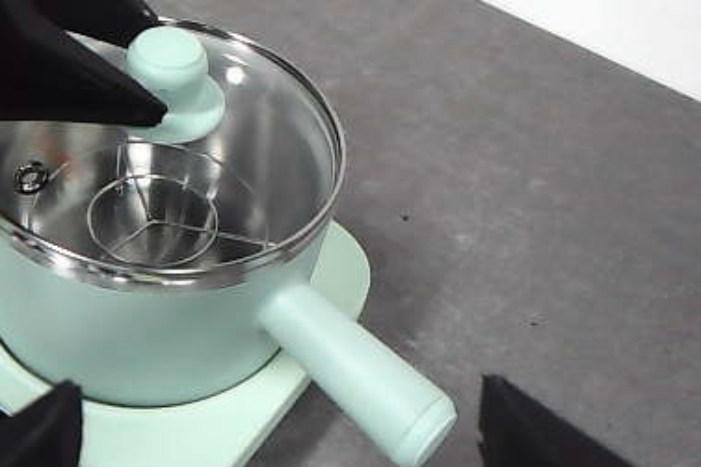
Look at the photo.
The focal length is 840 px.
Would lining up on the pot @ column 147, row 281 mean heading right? nope
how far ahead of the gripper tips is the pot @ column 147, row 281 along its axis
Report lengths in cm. 16.2 centimetres
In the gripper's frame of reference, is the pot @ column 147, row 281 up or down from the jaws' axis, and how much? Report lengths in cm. down 6.0 centimetres
